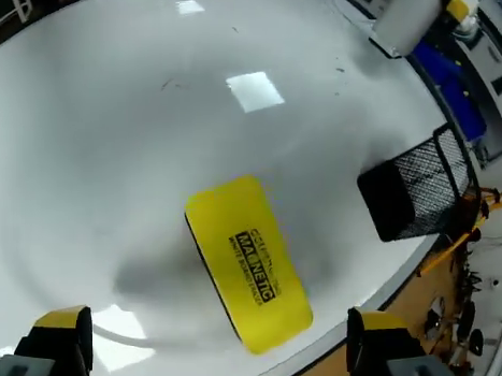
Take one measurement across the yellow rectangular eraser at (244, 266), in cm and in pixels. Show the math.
Real size ≈ 4.8 cm
Edge pixels: (213, 280), (285, 249)
Size in pixels = √((285 - 213)² + (280 - 249)²) = 78 px
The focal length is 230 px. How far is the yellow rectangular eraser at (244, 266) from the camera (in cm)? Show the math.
Depth = focal length · real size / size in pixels = 230 · 4.8 / 78 = 14.2 cm
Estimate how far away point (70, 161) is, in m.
0.15
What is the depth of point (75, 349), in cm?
6.3
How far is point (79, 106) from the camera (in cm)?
16.3
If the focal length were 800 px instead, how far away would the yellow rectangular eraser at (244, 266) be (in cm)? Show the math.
Depth = focal length · real size / size in pixels = 800 · 4.8 / 78 = 49.2 cm
